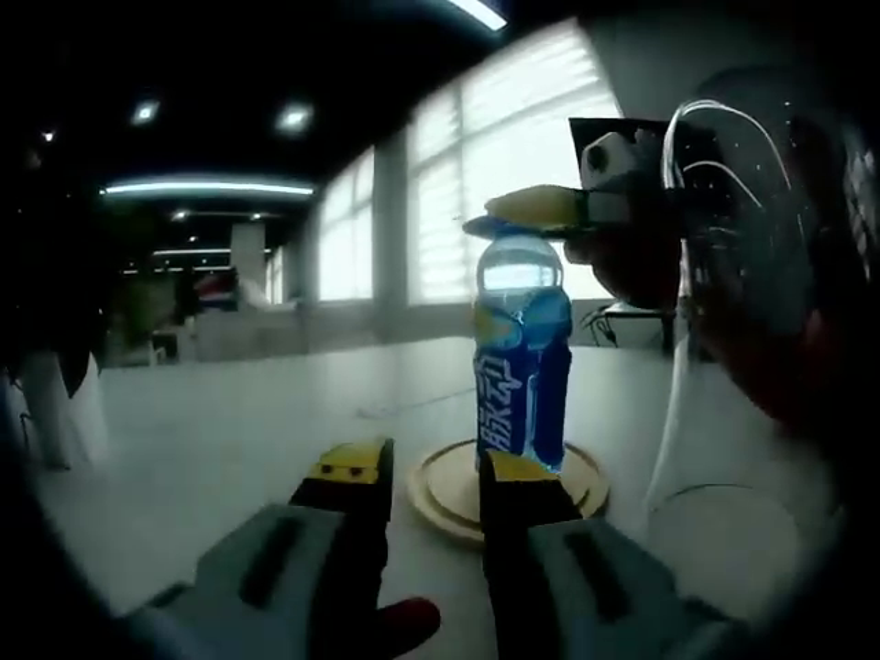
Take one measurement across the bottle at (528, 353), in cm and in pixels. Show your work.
Physical size ≈ 6.3 cm
Endpoints: (476, 353), (569, 353)
Apparent size = 569 - 476 = 93 px
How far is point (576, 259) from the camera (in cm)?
23.2
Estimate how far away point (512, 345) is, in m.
0.175
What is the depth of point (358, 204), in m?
3.030
